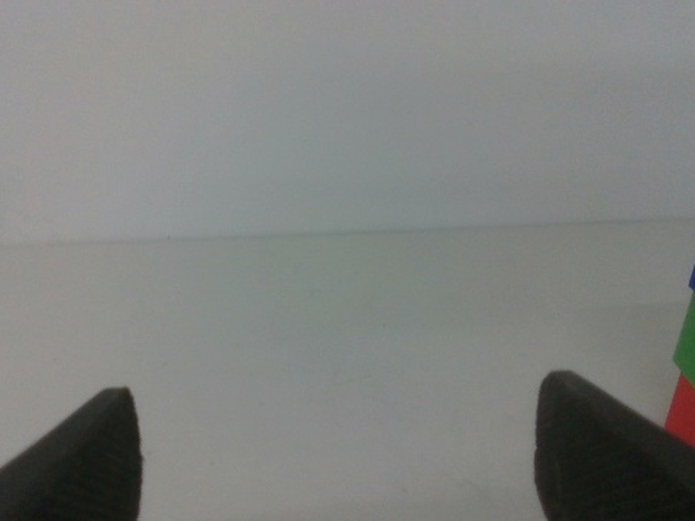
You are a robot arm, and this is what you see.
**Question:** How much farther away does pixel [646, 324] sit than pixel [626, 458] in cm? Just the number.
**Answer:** 45.2

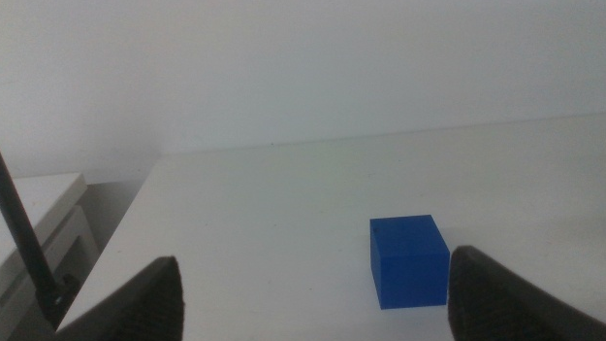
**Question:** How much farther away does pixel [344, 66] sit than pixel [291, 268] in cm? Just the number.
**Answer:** 20.0

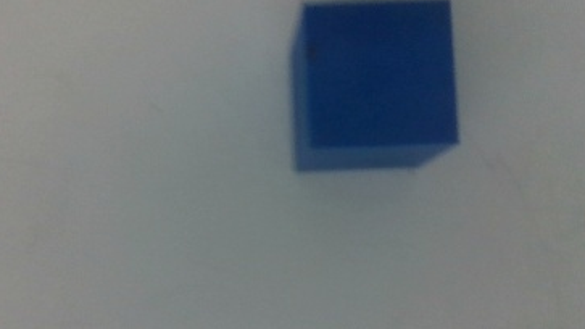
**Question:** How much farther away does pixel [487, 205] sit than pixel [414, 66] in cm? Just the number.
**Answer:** 4.6

